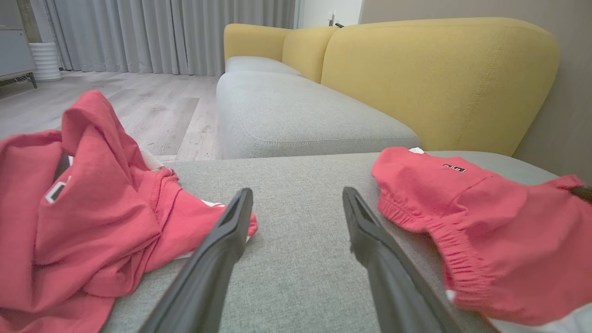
The camera is separated from the surface at <444, 23> by 69.4 centimetres.
The camera is separated from the surface at <358, 208> by 9.0 centimetres.
The camera is separated from the surface at <91, 247> by 13.9 centimetres.
The camera is separated from the surface at <197, 143> by 122.6 centimetres.
The camera is separated from the surface at <195, 182> by 27.4 centimetres.
